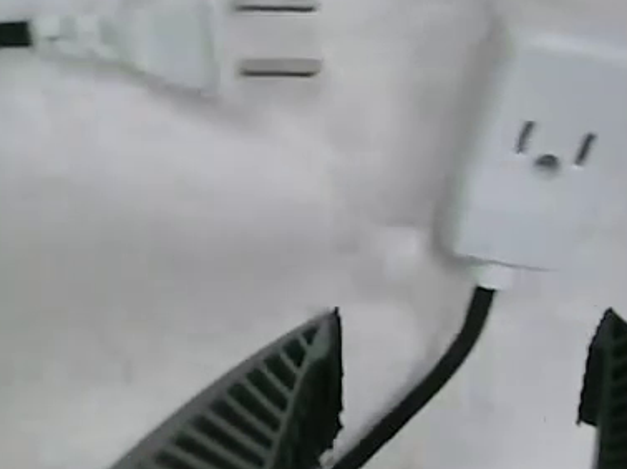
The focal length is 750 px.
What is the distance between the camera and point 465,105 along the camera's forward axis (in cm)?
15.3

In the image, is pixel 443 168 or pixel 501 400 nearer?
pixel 443 168

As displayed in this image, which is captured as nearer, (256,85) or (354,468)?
(256,85)

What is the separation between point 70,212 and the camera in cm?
17.2

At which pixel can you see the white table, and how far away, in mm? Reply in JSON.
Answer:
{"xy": [55, 300], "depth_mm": 184}

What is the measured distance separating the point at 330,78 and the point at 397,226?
0.037m

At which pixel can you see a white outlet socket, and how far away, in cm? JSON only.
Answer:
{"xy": [543, 159], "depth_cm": 15.0}

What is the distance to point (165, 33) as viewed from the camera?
5.49 inches

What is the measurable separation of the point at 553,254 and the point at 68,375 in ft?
0.399

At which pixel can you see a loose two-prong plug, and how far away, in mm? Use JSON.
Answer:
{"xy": [171, 43], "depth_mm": 140}

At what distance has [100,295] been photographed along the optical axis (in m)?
0.182

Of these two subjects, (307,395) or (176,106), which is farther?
(176,106)

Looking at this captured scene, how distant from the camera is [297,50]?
150mm

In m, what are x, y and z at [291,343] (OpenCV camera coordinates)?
(-0.003, 0.017, 0.117)

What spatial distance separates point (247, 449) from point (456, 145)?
8.6 cm

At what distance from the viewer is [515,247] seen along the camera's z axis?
0.536 ft

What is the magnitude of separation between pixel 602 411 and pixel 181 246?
0.344 feet

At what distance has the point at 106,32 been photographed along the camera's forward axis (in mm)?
145

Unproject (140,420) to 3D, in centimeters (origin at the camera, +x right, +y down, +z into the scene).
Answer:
(-4.4, 4.8, 20.1)

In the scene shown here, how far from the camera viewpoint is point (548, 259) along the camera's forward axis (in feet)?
0.542
